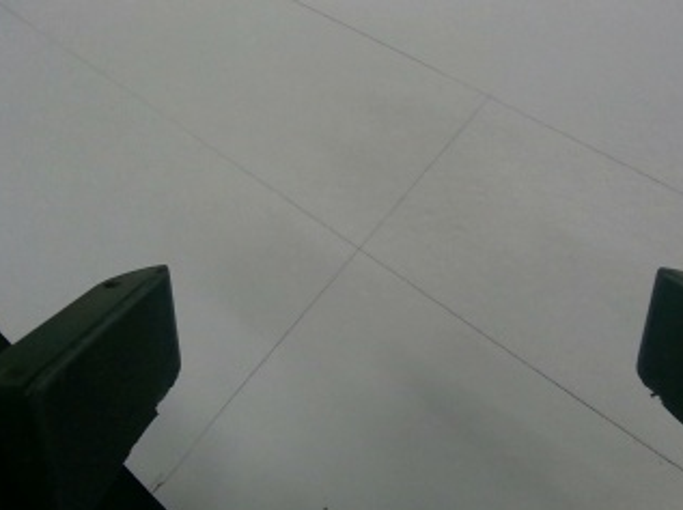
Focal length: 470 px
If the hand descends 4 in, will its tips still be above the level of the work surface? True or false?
False
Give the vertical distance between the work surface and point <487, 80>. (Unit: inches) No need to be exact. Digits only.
0
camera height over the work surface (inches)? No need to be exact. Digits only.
7
